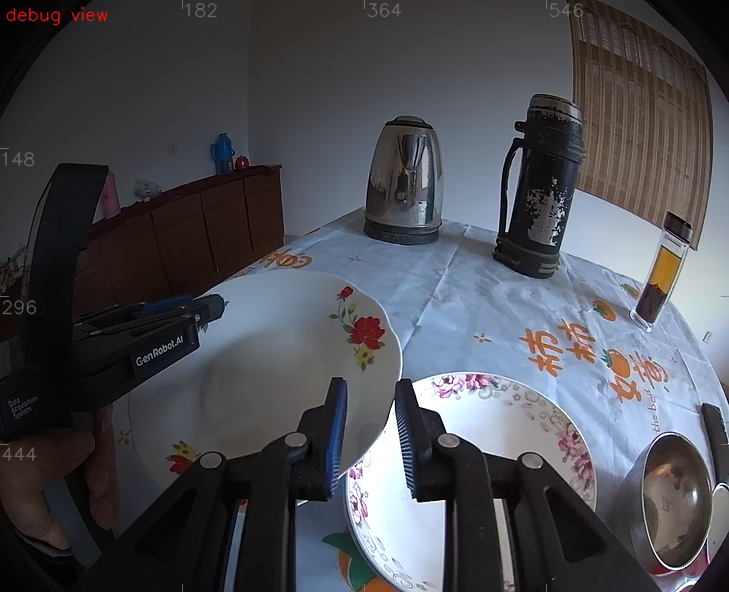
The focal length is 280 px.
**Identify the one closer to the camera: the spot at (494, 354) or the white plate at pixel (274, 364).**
white plate at pixel (274, 364)

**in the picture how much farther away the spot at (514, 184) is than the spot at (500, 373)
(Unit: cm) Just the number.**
111.9

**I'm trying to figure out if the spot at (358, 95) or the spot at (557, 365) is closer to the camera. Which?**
spot at (557, 365)

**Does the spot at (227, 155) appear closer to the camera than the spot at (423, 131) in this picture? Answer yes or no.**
no

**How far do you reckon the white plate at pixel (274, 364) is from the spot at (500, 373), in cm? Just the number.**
21.3

